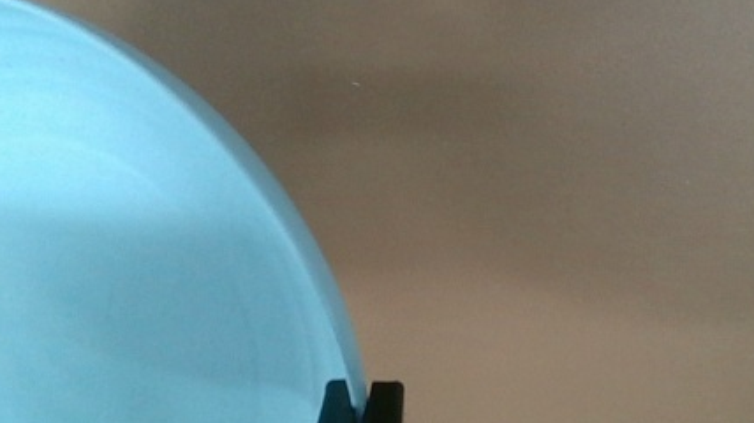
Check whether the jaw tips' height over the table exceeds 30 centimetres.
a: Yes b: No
b
